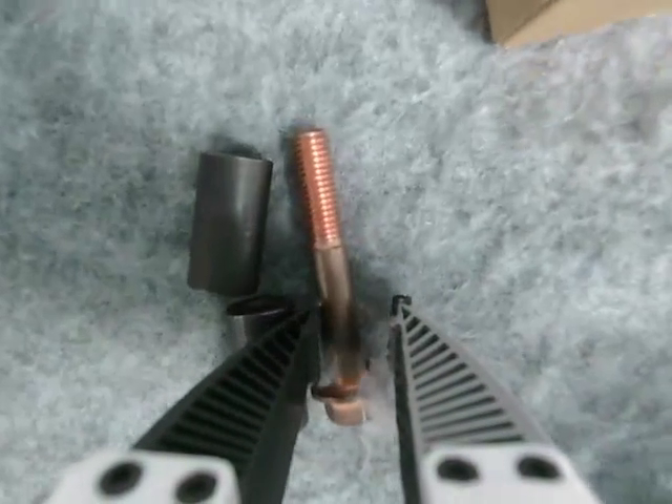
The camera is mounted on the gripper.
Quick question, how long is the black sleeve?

It measures roughly 3.4 centimeters.

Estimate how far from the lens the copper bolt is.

Estimated at 11.9 centimeters.

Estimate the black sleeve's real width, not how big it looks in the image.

Somewhere near 1.7 centimeters.

